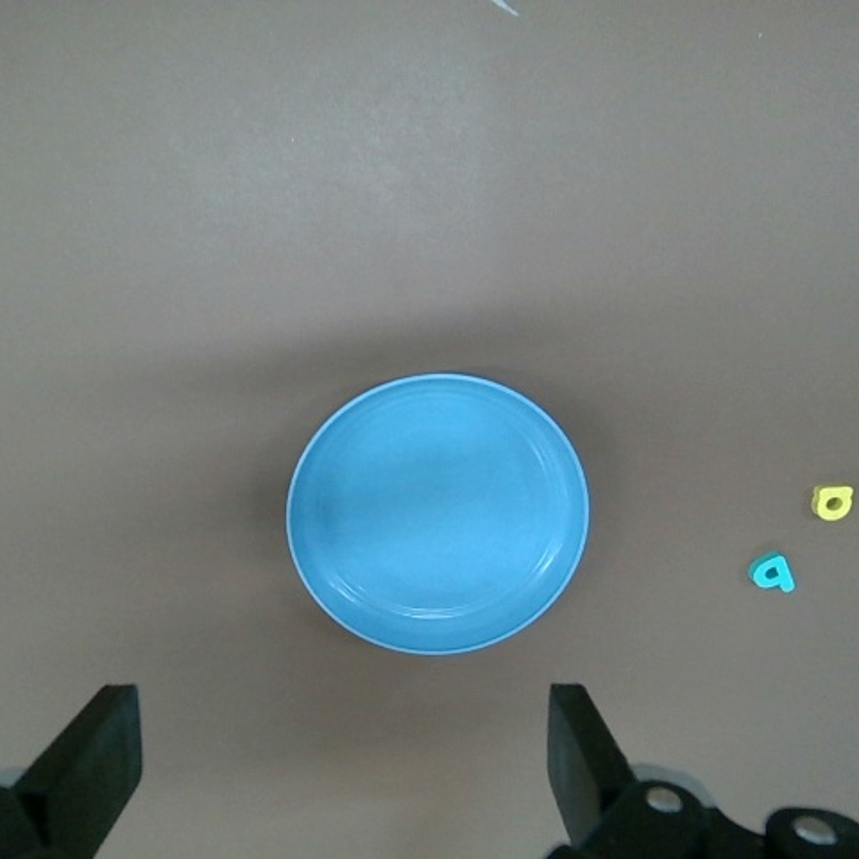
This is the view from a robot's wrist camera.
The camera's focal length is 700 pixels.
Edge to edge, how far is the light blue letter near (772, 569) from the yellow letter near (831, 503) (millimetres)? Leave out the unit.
38
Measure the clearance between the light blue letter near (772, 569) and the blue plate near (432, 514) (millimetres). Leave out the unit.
135
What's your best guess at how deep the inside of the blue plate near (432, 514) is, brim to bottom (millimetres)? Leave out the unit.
20
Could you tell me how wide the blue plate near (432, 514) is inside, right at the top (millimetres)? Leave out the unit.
186
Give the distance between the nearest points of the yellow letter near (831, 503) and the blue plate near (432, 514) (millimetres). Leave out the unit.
168
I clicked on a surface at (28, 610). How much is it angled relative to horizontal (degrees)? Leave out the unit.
0
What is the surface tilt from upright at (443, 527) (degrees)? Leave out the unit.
88
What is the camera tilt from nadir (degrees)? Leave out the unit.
15
